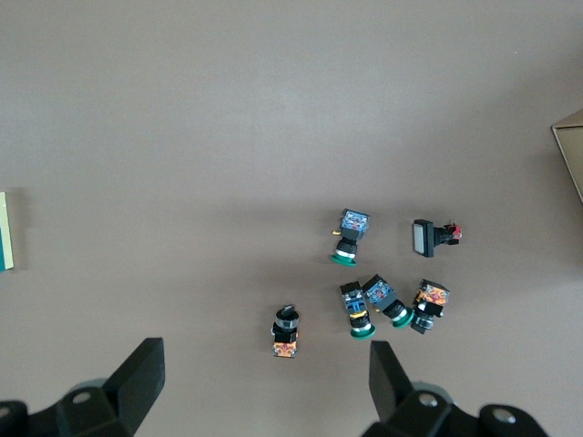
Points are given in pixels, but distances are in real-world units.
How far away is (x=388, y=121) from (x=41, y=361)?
2.203ft

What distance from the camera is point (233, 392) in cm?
57.7

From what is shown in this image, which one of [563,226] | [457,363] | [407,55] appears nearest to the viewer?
[407,55]

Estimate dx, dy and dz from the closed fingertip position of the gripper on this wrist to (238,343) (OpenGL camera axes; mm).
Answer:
(-78, -138, -397)

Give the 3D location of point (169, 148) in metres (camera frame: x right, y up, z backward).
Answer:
(-0.180, 0.103, -0.511)

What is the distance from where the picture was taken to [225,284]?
54.4 centimetres

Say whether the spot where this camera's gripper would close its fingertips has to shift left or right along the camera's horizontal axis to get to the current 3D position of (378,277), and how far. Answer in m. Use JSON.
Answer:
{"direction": "right", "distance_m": 0.137}

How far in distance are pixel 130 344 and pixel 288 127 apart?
0.427 metres

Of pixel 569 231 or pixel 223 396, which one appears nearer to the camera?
pixel 569 231

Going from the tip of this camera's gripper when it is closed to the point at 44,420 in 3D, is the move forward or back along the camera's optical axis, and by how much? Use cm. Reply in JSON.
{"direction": "back", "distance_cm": 6.1}

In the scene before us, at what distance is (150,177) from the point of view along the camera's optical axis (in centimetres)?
51.9

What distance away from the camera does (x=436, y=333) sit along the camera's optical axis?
0.546m

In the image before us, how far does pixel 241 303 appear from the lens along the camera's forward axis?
54.9cm

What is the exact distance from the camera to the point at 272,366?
0.566m

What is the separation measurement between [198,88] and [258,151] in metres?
0.121

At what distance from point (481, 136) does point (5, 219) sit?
28.21 inches

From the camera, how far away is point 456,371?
556mm

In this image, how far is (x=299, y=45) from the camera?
48.1 cm

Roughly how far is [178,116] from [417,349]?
1.655 feet

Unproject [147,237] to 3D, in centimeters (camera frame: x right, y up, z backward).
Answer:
(-22.3, -2.6, -53.5)

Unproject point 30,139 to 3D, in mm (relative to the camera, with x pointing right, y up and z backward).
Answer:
(-389, 119, -516)

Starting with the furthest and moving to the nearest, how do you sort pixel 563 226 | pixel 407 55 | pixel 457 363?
pixel 457 363 > pixel 563 226 > pixel 407 55

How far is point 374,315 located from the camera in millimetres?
544

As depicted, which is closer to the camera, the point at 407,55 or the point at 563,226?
the point at 407,55

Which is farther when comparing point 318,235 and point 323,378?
point 323,378

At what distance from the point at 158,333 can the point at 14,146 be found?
35.6 centimetres

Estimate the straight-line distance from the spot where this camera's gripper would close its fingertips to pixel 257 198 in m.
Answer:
0.369
